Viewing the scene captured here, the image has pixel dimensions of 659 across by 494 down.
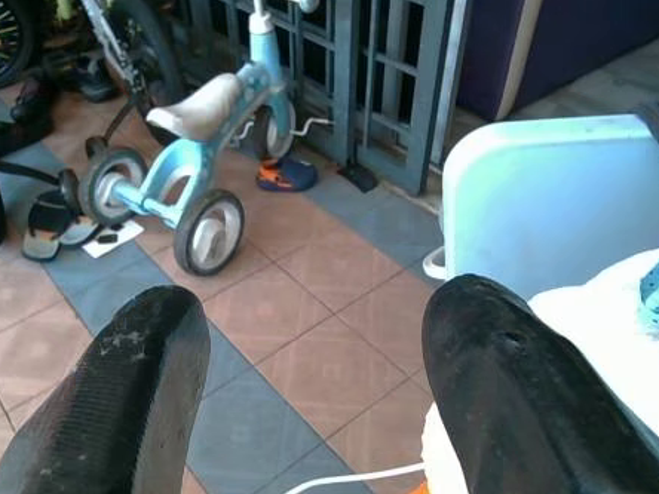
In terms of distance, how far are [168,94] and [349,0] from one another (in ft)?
1.434

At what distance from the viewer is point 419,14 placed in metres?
1.178

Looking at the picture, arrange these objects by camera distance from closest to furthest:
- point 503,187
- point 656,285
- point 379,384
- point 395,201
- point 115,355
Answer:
point 115,355, point 656,285, point 503,187, point 379,384, point 395,201

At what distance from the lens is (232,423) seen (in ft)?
3.116

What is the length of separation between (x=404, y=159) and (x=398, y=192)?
0.236 feet

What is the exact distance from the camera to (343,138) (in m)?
1.375

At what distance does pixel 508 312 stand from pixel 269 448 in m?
0.895

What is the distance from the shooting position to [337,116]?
4.449 feet

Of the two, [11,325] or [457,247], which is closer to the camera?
[457,247]

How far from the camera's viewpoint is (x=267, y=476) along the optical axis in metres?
0.885

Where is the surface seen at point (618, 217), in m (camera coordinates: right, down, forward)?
(0.182, -0.018, 0.395)

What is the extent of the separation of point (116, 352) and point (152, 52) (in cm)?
143.0

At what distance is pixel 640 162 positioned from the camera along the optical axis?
37.9cm

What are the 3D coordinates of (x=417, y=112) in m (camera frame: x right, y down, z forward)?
(0.173, -0.266, 1.219)

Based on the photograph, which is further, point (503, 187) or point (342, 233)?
point (342, 233)

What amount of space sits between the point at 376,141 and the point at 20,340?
0.856m

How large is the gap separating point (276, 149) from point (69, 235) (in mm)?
502

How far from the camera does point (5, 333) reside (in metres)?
1.082

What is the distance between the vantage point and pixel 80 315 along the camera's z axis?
1115 mm

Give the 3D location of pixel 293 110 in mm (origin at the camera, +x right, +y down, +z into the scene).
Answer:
(-86, -318, 1419)

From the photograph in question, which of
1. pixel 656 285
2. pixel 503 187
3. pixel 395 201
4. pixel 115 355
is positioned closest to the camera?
pixel 115 355

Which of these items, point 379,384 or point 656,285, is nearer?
point 656,285

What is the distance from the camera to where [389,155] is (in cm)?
136.0
